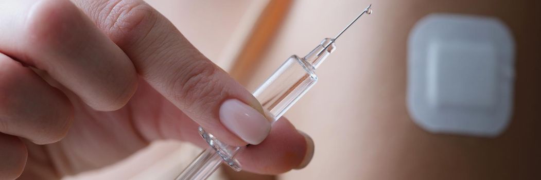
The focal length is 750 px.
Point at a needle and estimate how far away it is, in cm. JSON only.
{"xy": [366, 11], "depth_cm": 18.8}
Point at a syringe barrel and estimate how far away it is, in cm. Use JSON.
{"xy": [285, 86], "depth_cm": 19.3}
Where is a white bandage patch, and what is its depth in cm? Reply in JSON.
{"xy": [460, 74], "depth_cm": 23.6}
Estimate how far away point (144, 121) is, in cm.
24.0
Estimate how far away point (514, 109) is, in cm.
23.8
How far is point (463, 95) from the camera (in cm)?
23.7
